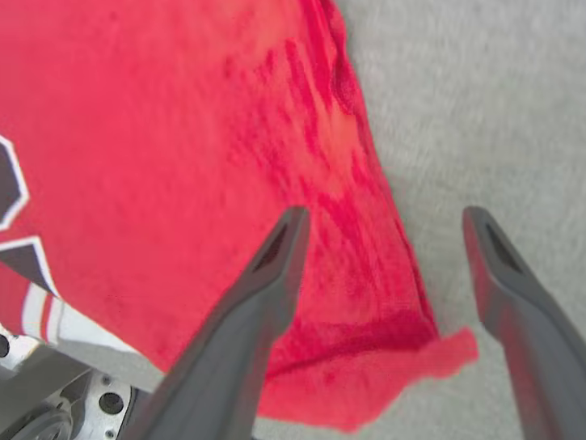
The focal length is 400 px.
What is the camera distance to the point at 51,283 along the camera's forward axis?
0.696 feet

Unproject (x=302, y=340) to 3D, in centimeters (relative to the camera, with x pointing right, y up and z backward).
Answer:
(0.5, -5.5, -19.0)

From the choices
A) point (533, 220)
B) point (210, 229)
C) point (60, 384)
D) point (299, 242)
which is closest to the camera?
point (299, 242)

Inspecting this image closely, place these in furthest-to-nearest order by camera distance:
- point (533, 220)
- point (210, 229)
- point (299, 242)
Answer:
1. point (210, 229)
2. point (533, 220)
3. point (299, 242)

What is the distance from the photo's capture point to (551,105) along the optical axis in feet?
0.469

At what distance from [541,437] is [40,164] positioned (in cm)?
21.1

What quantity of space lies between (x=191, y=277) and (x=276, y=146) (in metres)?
0.075

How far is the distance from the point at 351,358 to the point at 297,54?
0.139 meters

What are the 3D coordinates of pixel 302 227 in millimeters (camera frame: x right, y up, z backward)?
(3, -2, -105)

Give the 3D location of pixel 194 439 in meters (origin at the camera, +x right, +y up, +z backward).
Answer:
(-0.014, -0.031, -0.062)

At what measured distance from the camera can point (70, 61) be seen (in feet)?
0.610

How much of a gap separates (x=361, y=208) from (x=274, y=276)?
0.292 feet

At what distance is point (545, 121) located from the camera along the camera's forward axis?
0.145 meters

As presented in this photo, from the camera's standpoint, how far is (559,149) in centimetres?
14.5

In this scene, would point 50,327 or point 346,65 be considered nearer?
point 346,65

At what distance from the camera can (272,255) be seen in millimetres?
95

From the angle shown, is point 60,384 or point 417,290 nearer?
point 417,290

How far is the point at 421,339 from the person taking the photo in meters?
0.178

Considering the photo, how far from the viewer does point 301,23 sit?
0.158 meters

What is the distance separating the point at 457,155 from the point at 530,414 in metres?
0.115

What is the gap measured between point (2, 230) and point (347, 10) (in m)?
0.181

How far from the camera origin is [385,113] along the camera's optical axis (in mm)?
160
